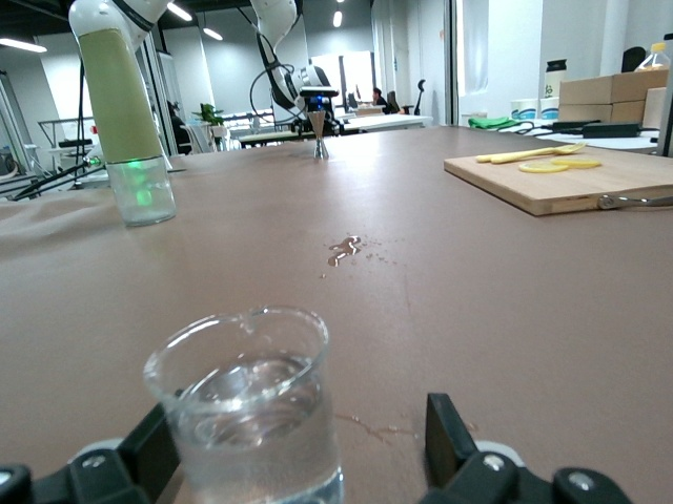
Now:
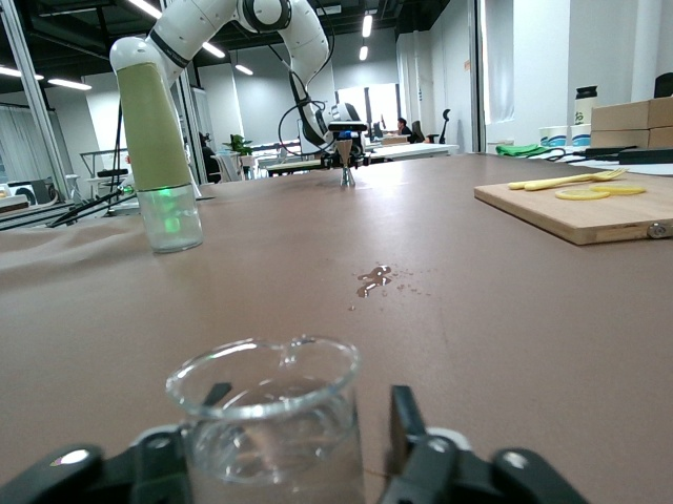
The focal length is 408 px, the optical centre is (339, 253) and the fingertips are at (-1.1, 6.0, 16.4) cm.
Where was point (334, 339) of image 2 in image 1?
[306, 305]
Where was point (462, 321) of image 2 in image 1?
[424, 286]
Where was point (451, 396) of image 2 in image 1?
[410, 351]
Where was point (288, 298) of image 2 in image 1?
[262, 268]
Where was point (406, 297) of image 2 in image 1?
[374, 265]
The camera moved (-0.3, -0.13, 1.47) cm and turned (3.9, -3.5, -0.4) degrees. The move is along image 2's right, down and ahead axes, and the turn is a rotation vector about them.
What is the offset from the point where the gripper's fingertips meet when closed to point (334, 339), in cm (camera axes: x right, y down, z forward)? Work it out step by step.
Match in image 1: (306, 305)
Lens distortion: small
With the camera's turn undone = (306, 305) rotated by (-3.9, 3.5, 0.4) degrees = (330, 333)
Disparity in y = 333 - 339 = -6 px, too small to triangulate
Depth by eye ~ 24.4 cm
Right of the camera = (x - centre x) * depth / focal length = (334 - 339) * 24.4 / 408 = -0.3 cm
Down from the camera = (y - centre y) * depth / focal length = (339 - 253) * 24.4 / 408 = 5.1 cm
From the fingertips = (right, down, depth) - fingertips = (-0.3, 5.1, 24.4) - (-1.1, 6.0, 16.4) = (0.8, -0.9, 8.0) cm
Between the fingers? no
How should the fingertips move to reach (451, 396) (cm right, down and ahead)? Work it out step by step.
Match in image 1: (410, 351)
Lens distortion: small
With the camera's turn undone = (410, 351) rotated by (-3.9, 3.5, 0.4) degrees = (437, 383)
Disparity in x = 437 - 451 = -14 px
Pixels from centre = 437 - 339 = 98 px
Depth = (focal length * move right - pixels from centre * move ahead) / disparity = (408 * (-0.3) - 98 * 1.47) / (-14) = (-122.4 - 144.06) / (-14) = -266.46 / (-14) = 19.0 cm
Right of the camera = (x - centre x) * depth / focal length = (451 - 339) * 19.0 / 408 = 5.2 cm
Down from the camera = (y - centre y) * depth / focal length = (396 - 253) * 19.0 / 408 = 6.7 cm
From the fingertips = (right, down, depth) - fingertips = (5.2, 6.7, 19.0) - (-1.1, 6.0, 16.4) = (6.3, 0.7, 2.6) cm
Between the fingers? no
